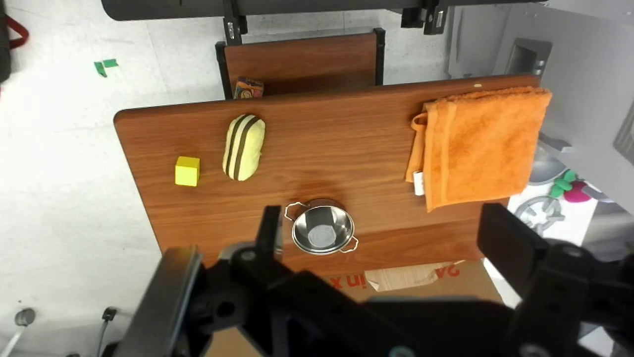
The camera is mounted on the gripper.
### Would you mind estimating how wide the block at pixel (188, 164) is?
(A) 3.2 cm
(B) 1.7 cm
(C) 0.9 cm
A

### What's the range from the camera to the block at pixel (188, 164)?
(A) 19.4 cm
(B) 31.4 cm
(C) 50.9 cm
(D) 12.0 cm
C

